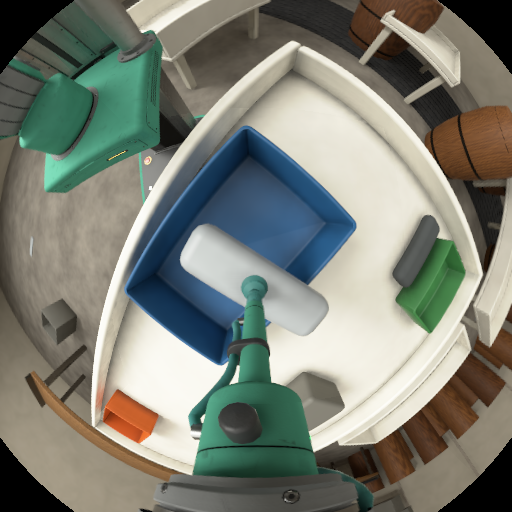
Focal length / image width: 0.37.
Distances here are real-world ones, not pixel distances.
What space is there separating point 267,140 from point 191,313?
0.37 meters

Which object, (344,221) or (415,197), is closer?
(344,221)

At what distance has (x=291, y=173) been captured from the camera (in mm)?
288

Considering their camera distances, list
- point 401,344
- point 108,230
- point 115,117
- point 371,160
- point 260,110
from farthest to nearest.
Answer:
point 108,230 → point 401,344 → point 371,160 → point 260,110 → point 115,117

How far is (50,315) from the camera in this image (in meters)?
1.01

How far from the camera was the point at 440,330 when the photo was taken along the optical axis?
16.90 inches

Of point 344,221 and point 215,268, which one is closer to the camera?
point 215,268

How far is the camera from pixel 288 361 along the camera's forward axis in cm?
47.0

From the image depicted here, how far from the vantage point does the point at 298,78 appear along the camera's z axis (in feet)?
1.05

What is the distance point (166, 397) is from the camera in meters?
0.51

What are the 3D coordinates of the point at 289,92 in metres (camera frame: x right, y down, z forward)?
(0.081, -0.393, 0.330)

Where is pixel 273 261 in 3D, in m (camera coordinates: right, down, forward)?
(0.037, 0.012, 0.404)

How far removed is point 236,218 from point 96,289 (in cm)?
168.1

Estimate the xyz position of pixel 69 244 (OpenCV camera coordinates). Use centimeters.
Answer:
(-176.7, -10.9, 116.6)

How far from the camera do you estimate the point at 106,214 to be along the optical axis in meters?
1.13

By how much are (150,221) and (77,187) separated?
1.67 metres

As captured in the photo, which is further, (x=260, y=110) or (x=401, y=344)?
(x=401, y=344)

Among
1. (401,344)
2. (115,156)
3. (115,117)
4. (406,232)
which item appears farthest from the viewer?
(401,344)

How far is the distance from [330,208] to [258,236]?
16.1 centimetres

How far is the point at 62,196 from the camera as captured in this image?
1.07 meters

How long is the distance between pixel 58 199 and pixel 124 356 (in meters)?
1.86

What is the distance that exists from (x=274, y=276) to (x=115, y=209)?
4.771ft

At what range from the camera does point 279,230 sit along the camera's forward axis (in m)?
0.39
